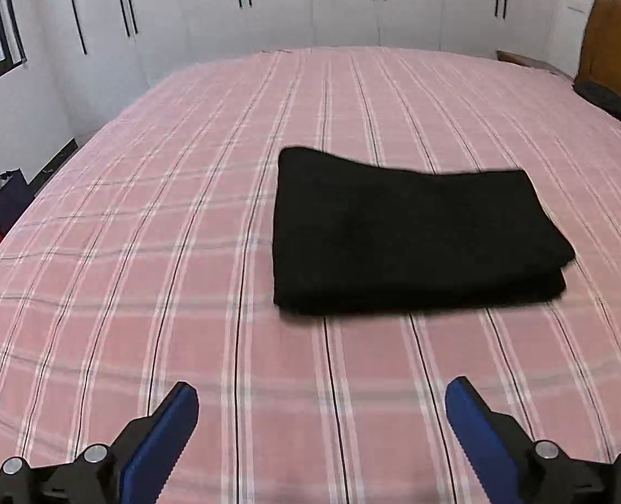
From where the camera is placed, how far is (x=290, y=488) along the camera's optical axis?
0.679 ft

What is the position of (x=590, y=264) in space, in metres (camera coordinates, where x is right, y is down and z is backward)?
(0.362, 0.005, -0.330)

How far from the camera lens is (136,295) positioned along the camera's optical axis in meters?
0.349

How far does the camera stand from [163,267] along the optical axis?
37.5 centimetres

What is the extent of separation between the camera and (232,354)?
0.292m

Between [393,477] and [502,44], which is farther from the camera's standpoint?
[502,44]

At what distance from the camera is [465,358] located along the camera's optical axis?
0.271 m

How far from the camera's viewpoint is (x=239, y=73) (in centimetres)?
94.1

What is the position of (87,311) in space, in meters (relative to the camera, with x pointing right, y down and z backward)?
(-0.266, 0.063, -0.338)

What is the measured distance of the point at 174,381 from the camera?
0.274 meters

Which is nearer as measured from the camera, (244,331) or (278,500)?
(278,500)

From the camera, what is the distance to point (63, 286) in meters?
0.369

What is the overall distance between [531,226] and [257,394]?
32.4 centimetres

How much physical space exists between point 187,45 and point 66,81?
101.5cm

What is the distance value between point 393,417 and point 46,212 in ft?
2.212

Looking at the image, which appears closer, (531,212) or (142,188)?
(531,212)

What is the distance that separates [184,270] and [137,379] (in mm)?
136

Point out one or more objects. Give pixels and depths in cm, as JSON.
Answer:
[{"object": "black pants", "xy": [410, 238], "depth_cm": 32.3}, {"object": "pink plaid bed", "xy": [158, 271], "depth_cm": 37.3}]
